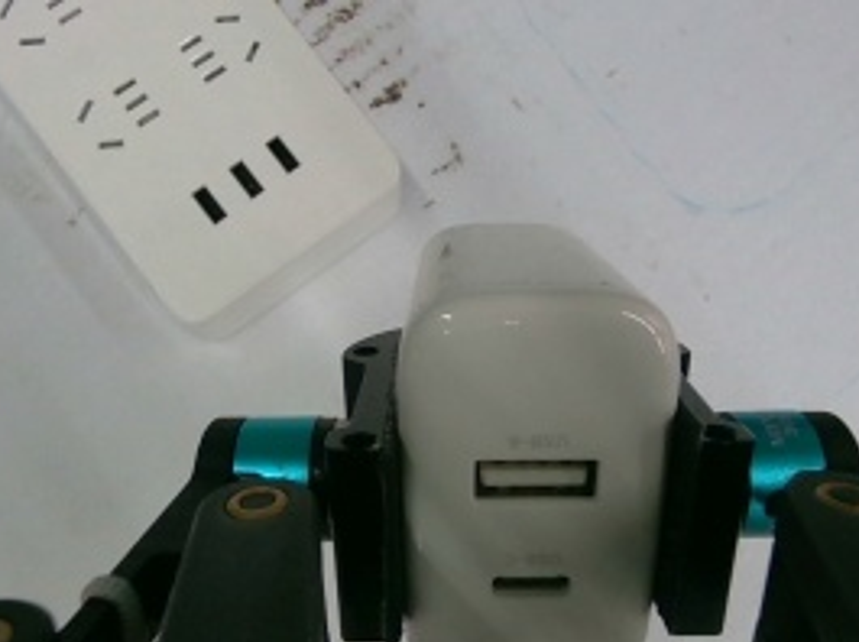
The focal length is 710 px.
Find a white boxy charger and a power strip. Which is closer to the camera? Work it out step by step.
White boxy charger: pixel (539, 358), depth ~ 8.2 cm
Power strip: pixel (225, 157), depth ~ 22.1 cm
Compare the depths: 8.2 < 22.1
Answer: white boxy charger
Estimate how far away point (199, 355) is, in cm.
24.3
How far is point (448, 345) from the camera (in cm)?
8.2
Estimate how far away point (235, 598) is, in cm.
6.0
